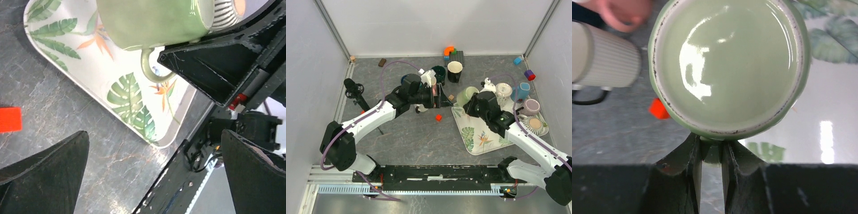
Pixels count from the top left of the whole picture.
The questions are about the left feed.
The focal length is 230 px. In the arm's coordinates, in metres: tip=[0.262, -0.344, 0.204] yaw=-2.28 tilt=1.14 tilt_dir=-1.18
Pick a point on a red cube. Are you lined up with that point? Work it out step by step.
Red cube: pixel (4, 119)
Spot straight below the gripper: (46, 127)
Offset right in the image ≈ -0.050 m
Offset up in the image ≈ 0.010 m
Image right, in the arm's axes = (cos(yaw), sin(yaw)) = (cos(-2.28), sin(-2.28)) = (-0.651, -0.759)
Image up, in the arm's axes = (-sin(yaw), cos(yaw)) = (0.759, -0.651)
Move = offset right * image right + offset up * image up = -0.050 * (-0.651, -0.759) + 0.010 * (0.759, -0.651) = (0.040, 0.031) m
Target = tip + move = (0.262, -0.344) + (0.040, 0.031) = (0.302, -0.313) m
Distance to move = sqrt(0.040^2 + 0.031^2) = 0.051 m
Lined up (within 0.02 m)? 0.051 >= 0.02, so no
